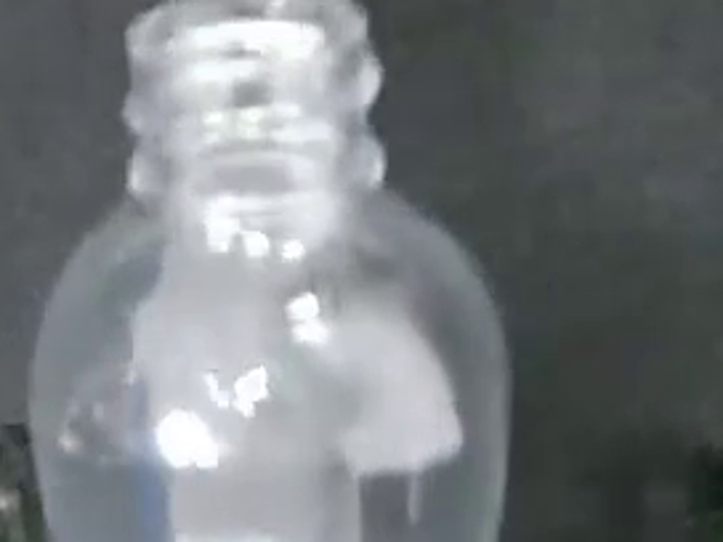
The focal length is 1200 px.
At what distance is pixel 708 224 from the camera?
12.6 cm

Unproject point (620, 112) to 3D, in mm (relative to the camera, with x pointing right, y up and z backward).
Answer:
(24, 15, -120)

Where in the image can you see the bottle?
(267, 476)

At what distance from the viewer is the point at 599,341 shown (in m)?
0.13

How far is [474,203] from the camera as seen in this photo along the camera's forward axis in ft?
0.40

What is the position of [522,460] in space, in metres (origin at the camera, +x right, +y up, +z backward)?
(0.018, -0.021, -0.139)

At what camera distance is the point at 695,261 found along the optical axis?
12.8 cm

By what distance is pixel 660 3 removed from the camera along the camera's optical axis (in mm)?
116

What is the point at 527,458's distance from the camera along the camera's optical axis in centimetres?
13.8

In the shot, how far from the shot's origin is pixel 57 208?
12.0 cm

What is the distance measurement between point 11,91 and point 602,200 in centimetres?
5.9

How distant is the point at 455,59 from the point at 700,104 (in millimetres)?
23

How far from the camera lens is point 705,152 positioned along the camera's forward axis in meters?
0.12

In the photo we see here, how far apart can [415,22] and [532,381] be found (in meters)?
0.04
